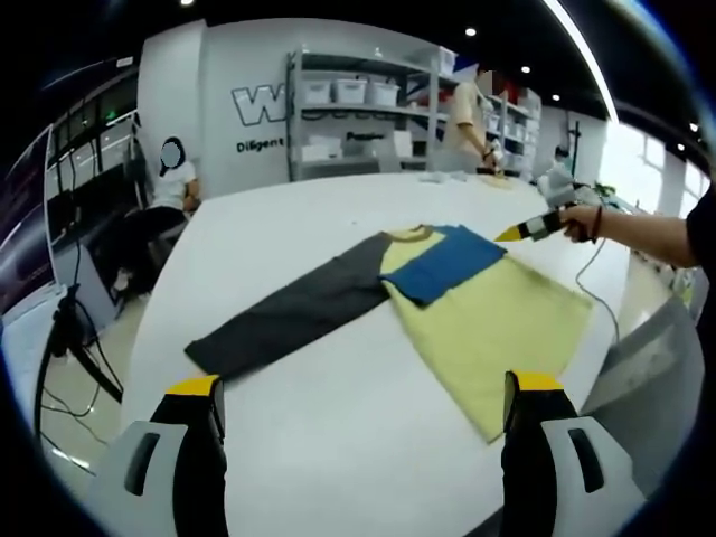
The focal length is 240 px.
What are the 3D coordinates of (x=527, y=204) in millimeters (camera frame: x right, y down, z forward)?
(784, -303, 906)

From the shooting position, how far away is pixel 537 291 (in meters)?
0.352

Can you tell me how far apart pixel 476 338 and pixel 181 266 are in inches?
22.36

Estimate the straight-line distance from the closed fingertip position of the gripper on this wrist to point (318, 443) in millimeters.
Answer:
122

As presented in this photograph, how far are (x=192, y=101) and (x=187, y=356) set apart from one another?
2442 millimetres

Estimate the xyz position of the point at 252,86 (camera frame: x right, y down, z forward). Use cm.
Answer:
(-117.5, -192.3, 177.0)

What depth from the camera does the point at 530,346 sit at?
25.2cm

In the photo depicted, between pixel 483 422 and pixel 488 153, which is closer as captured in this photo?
pixel 483 422

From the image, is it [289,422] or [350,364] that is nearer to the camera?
[289,422]

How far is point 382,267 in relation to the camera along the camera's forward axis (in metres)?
0.408

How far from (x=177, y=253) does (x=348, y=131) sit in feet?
8.641

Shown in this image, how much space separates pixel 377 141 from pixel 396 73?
4.165 feet

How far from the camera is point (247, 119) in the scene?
6.386ft

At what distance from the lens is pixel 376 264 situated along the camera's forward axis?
419 millimetres

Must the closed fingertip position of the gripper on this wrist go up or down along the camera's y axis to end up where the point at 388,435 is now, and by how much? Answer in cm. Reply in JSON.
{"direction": "down", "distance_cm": 10.3}

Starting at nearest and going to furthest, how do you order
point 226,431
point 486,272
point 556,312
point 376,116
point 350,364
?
point 226,431
point 350,364
point 556,312
point 486,272
point 376,116

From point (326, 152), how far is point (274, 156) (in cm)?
70.3

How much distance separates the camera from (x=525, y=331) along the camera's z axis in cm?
27.5

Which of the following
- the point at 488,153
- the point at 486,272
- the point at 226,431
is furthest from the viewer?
the point at 488,153

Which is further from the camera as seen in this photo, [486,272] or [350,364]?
[486,272]

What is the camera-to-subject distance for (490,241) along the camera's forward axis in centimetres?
49.7

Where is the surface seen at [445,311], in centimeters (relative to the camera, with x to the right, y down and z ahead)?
(11.7, 6.2, 31.8)

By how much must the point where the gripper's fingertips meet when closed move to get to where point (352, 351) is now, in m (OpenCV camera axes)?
(-0.009, 0.047, 0.140)

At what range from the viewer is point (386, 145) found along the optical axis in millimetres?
2086

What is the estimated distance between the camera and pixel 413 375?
23.5 centimetres

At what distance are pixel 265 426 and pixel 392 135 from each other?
8.839 ft

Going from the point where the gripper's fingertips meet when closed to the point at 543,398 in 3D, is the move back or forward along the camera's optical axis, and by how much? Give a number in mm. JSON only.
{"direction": "back", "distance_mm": 64}
